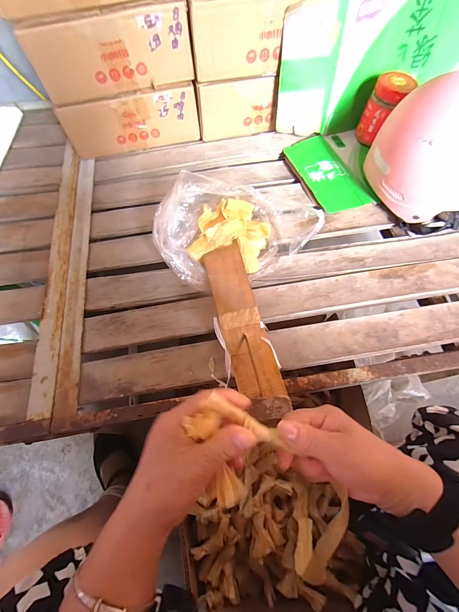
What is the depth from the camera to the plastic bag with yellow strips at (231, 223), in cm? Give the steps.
Edge pixels: (158, 206), (297, 253)
Real span across the view ≈ 23.5 cm
Apparent span = √((297 − 158)² + (253 − 206)²) = 147 px
Focal length ≈ 280 px
Distance from the camera = focal length × real span / apparent span = 280 × 23.5 / 147 = 44.8 cm
